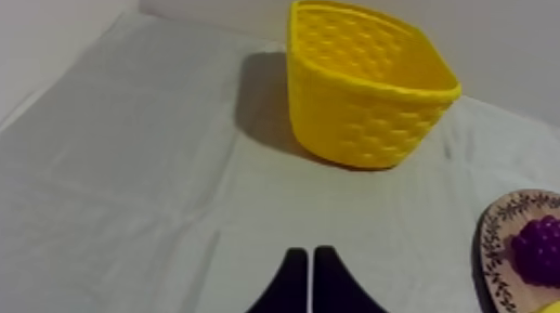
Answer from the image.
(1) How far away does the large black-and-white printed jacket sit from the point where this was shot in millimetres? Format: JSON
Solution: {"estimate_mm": null}
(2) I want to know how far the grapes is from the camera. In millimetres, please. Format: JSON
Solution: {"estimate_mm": 349}
